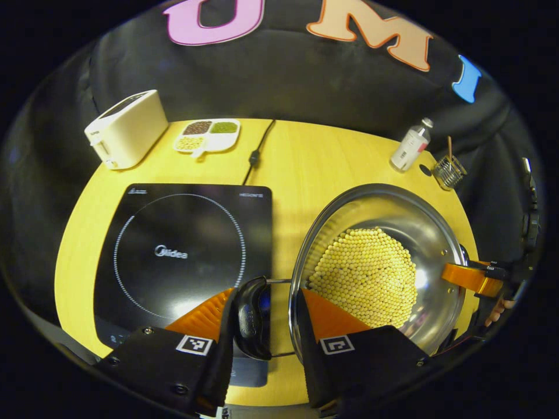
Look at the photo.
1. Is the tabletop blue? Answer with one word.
No
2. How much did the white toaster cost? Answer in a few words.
Can't tell from the photo.
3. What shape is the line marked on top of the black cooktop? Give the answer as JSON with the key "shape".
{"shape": "circle"}
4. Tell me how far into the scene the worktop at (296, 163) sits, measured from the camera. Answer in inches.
roughly 15.2 inches
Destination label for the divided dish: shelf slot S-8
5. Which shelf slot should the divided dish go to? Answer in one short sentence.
The divided dish should go to shelf slot S-8.
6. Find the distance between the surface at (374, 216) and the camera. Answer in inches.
roughly 8.5 inches
